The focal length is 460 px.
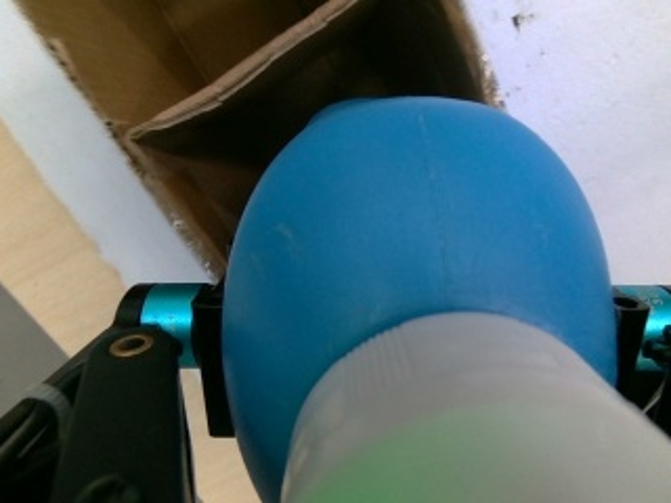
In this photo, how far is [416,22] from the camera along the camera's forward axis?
15.4cm

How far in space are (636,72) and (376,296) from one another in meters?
0.299

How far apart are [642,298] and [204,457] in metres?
0.366

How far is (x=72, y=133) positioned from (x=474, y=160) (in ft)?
0.988

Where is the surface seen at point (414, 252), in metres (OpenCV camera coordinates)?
(0.014, 0.000, 0.081)

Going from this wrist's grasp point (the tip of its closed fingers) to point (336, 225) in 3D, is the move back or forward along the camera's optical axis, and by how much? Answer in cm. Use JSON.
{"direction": "back", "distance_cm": 2.8}

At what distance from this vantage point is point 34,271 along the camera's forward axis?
0.333m

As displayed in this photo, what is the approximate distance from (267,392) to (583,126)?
11.44 inches

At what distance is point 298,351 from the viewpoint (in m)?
0.081

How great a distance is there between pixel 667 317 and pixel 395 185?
69 mm

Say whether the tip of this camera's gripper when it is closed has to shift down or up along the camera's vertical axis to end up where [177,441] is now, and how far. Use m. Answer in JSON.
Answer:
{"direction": "down", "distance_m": 0.019}

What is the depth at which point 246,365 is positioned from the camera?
0.283 feet

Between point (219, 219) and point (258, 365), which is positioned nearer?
point (258, 365)

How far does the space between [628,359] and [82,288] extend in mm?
344

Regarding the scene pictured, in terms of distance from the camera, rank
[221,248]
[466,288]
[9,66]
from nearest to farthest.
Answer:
[466,288] → [221,248] → [9,66]

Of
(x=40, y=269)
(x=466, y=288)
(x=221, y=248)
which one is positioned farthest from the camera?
(x=40, y=269)

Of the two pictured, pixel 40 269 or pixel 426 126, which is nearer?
pixel 426 126

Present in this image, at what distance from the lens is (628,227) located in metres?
0.308

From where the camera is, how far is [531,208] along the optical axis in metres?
0.087

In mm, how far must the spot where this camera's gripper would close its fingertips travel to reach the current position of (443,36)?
78

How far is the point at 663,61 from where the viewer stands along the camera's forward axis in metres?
0.277

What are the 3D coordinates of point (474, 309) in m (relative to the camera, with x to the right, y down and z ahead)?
(0.024, 0.010, 0.078)

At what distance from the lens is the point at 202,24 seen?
0.903ft

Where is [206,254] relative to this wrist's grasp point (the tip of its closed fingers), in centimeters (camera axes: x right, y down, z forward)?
(-5.4, -0.7, 2.5)

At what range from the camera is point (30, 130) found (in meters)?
0.306

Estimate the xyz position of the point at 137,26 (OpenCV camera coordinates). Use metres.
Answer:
(-0.088, -0.100, 0.206)

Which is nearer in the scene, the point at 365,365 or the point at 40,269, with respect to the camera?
the point at 365,365
